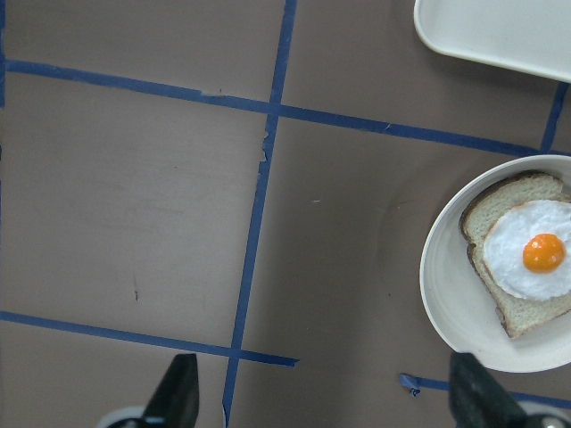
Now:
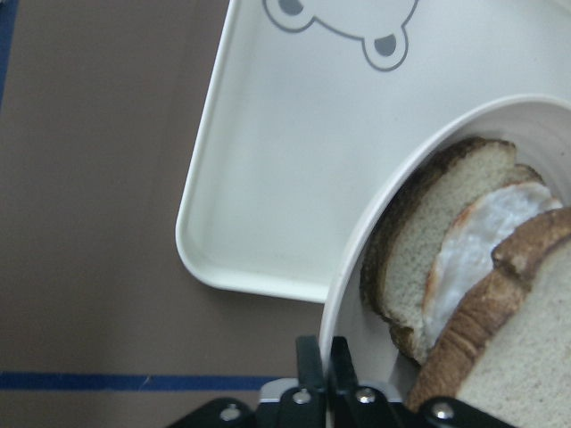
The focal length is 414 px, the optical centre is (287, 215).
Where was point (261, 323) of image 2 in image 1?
[471, 93]
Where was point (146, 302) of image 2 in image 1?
[389, 71]
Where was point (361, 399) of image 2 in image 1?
on the gripper
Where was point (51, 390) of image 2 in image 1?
[329, 127]
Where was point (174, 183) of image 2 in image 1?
out of view
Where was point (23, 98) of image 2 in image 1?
out of view
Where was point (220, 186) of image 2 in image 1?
out of view
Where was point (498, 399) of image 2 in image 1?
out of view
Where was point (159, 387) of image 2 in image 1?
[395, 135]
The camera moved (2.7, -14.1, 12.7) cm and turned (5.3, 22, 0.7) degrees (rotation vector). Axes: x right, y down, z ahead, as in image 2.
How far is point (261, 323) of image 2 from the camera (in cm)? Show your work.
Same point in image 1: (471, 93)
Lens distortion: small
Corrected for the turn = (471, 93) rotated by (-5.3, -22, -0.7) degrees = (298, 141)
Shift in y = 141 - 323 = -182 px
Pixels from centre = 141 - 215 = -74 px
Depth = (focal length × move down - pixels from centre × move ahead) / shift = (414 × (-14.1) - (-74) × 12.7) / (-182) = (-5837.4 - (-939.8)) / (-182) = -4897.6 / (-182) = 26.9 cm
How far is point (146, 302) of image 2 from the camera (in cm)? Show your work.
Same point in image 1: (389, 71)
Lens distortion: small
Corrected for the turn = (389, 71) rotated by (-5.3, -22, -0.7) degrees = (226, 115)
Shift in y = 115 - 302 = -187 px
Pixels from centre = 115 - 215 = -100 px
Depth = (focal length × move down - pixels from centre × move ahead) / shift = (414 × (-14.1) - (-100) × 12.7) / (-187) = (-5837.4 - (-1270)) / (-187) = -4567.4 / (-187) = 24.4 cm
